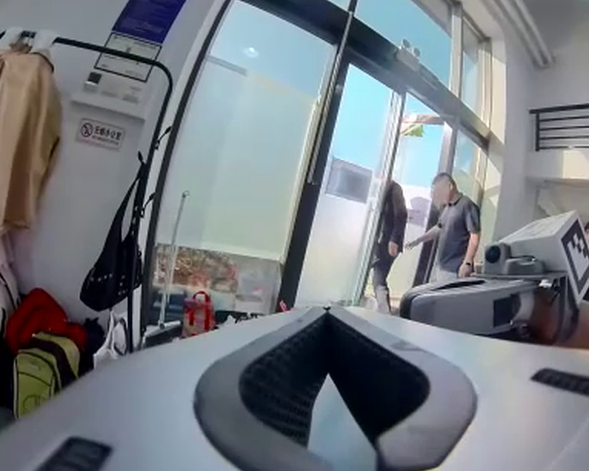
How far does the camera sit from the surface at (274, 236)? Report lengths in cm. Round it.
Answer:
182 cm
Of the surface at (326, 222) and the surface at (499, 250), which is a longer way from the camera?
Answer:
the surface at (326, 222)
What's the straight distance from the surface at (448, 102) over to the surface at (525, 163)? Report lengths in cm. Round it.
Answer:
258 cm
Which object lies further away from the lens, the surface at (322, 76) or the surface at (448, 102)?
Answer:
the surface at (448, 102)
How far is the surface at (525, 163) from where the picture was taken? Report lengths in cm. Round it.
Answer:
292 cm
Does the surface at (166, 151) sit beyond the 70 cm mark from the camera?
Answer:
yes
What's the spatial distance between the surface at (322, 76) and the surface at (274, 236)? Report lengths in cm. Round it.
Answer:
139 cm
